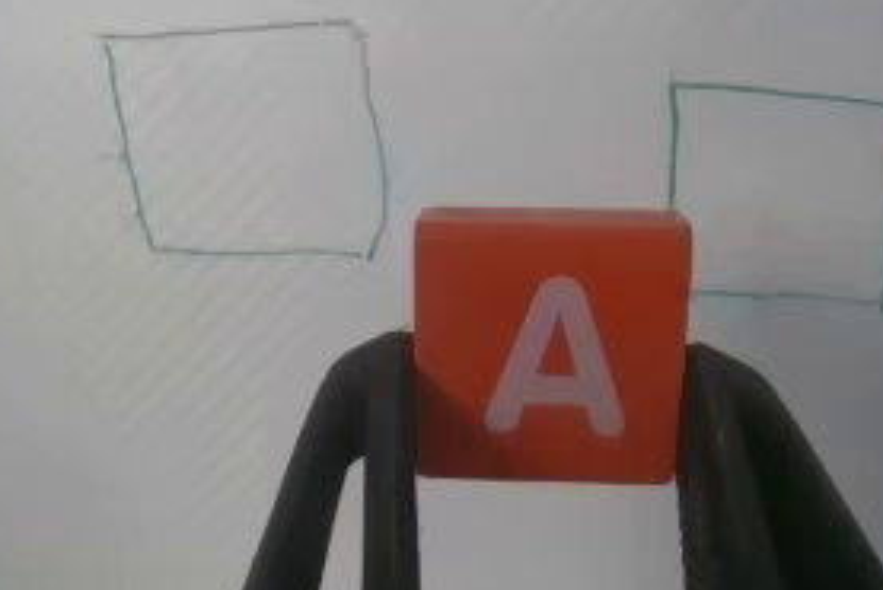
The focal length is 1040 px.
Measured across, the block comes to 3.0 centimeters.
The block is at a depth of 11.6 centimeters.
